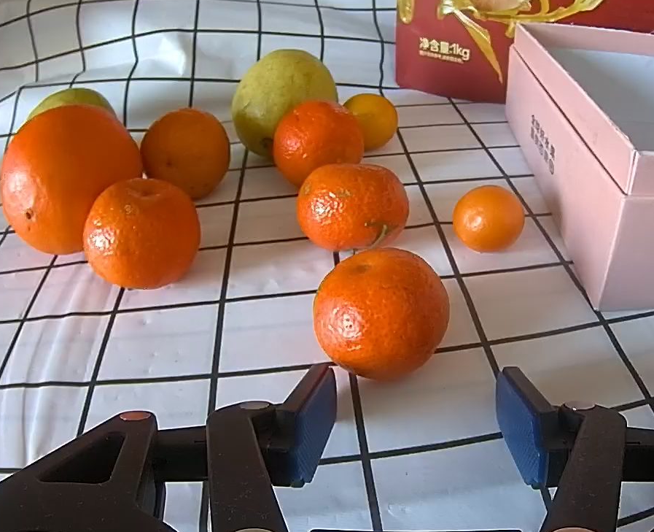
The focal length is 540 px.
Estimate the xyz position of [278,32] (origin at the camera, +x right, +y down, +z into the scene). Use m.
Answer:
(-0.041, -0.172, 0.379)

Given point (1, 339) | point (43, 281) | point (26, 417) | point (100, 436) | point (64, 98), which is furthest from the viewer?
point (64, 98)

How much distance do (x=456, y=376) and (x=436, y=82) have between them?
0.274m

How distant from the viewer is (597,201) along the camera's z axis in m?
0.185

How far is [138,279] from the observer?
20.9 centimetres

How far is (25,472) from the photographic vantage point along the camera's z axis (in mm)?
72

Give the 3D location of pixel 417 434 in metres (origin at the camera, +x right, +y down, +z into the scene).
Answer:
(0.026, 0.051, 0.159)

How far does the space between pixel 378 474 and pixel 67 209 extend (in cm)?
16.8

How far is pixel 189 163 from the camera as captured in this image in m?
0.266

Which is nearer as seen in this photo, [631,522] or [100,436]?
[100,436]

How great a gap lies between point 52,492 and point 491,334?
0.157 metres

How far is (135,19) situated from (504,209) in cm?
30.7

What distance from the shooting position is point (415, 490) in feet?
0.468

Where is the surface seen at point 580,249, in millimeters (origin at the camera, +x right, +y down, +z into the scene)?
(103, -6, 205)

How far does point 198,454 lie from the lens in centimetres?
9.3

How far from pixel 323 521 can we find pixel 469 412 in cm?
5.8

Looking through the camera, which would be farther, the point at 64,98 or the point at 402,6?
the point at 402,6

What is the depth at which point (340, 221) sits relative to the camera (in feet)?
0.699

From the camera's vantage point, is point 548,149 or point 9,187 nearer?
point 9,187

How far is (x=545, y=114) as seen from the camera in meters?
0.248

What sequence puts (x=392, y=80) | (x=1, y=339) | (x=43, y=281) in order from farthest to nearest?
1. (x=392, y=80)
2. (x=43, y=281)
3. (x=1, y=339)

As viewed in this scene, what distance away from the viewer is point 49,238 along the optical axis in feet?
0.737

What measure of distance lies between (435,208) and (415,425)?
128 millimetres
